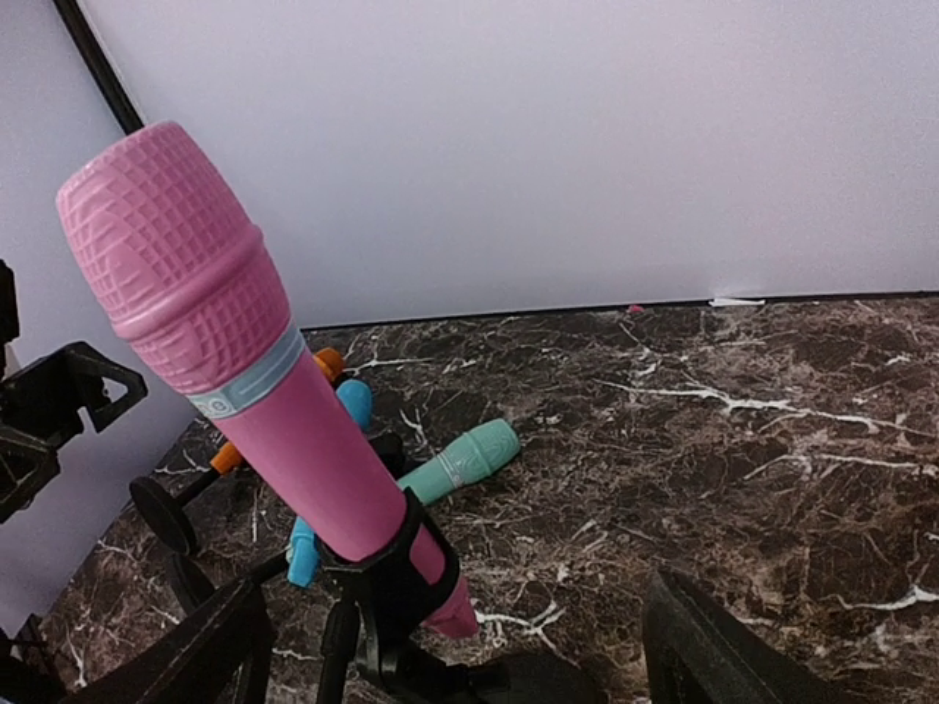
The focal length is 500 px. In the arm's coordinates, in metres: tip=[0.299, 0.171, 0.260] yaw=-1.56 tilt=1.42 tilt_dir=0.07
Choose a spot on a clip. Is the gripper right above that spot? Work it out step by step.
Clip: at (385, 569)
Spot straight below the gripper: below the picture
Offset right in the picture ≈ -0.041 m
Offset up in the picture ≈ 0.039 m
Picture right, in the arm's axes = (cos(yaw), sin(yaw)) = (cos(-1.56), sin(-1.56)) = (0.011, -1.000)
Picture up, in the arm's axes = (-sin(yaw), cos(yaw)) = (1.000, 0.011)
Move = offset right × picture right + offset up × picture up = -0.041 × (0.011, -1.000) + 0.039 × (1.000, 0.011) = (0.039, 0.041) m
Goal = tip + move = (0.299, 0.171) + (0.039, 0.041) = (0.338, 0.212) m
Length of the move = √(0.039² + 0.041²) = 0.057 m
Lined up (within 0.02 m)? 0.057 ≥ 0.02, so no
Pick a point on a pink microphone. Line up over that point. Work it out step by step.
Pink microphone: at (247, 360)
Spot straight below the gripper: below the picture
Offset right in the picture ≈ -0.035 m
Offset up in the picture ≈ 0.043 m
Picture right, in the arm's axes = (cos(yaw), sin(yaw)) = (cos(-1.56), sin(-1.56)) = (0.011, -1.000)
Picture up, in the arm's axes = (-sin(yaw), cos(yaw)) = (1.000, 0.011)
Move = offset right × picture right + offset up × picture up = -0.035 × (0.011, -1.000) + 0.043 × (1.000, 0.011) = (0.043, 0.035) m
Goal = tip + move = (0.299, 0.171) + (0.043, 0.035) = (0.342, 0.206) m
Length of the move = √(0.043² + 0.035²) = 0.055 m
Lined up before moving (within 0.02 m)? 0.055 ≥ 0.02, so no
